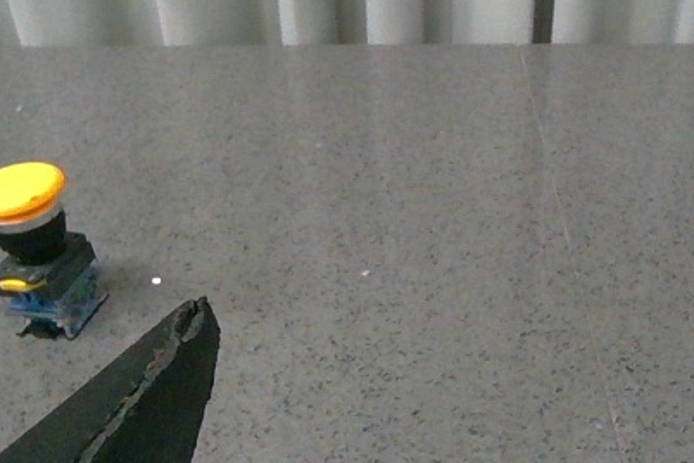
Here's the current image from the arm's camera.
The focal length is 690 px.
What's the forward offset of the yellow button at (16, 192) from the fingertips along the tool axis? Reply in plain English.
Along where the gripper points, the separation between its tips and the yellow button at (16, 192) is 169 millimetres.
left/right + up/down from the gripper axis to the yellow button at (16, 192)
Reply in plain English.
The in-plane displacement from the gripper axis to the yellow button at (16, 192) amounts to 180 millimetres left and 88 millimetres down.
